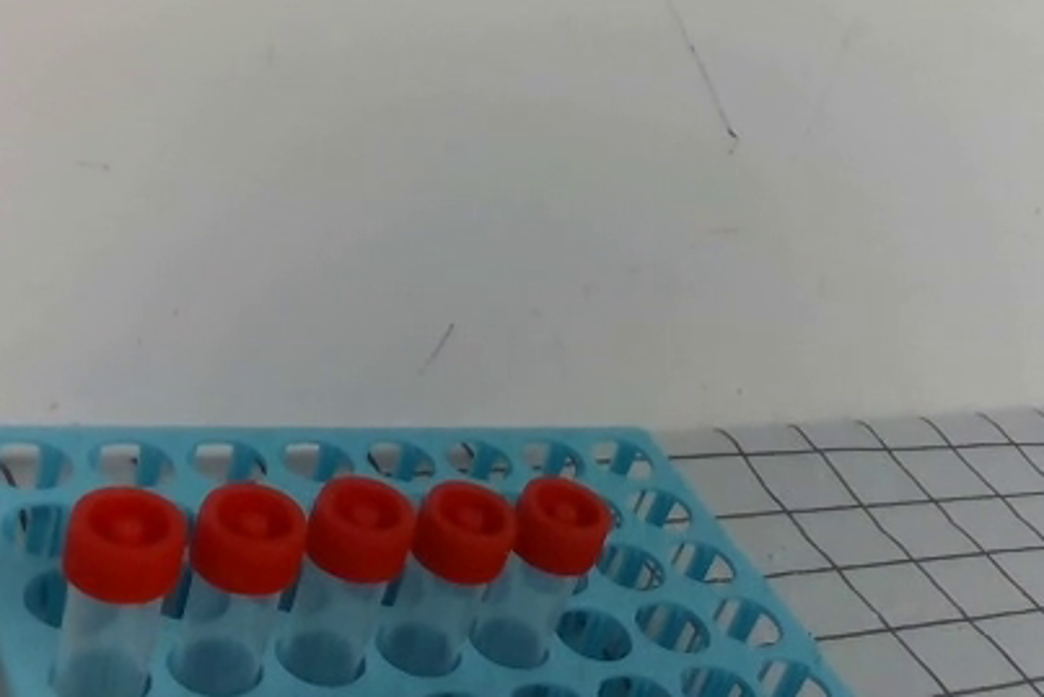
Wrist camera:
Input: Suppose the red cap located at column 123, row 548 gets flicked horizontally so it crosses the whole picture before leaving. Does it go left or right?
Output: right
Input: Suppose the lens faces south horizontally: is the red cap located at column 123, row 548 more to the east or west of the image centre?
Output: east
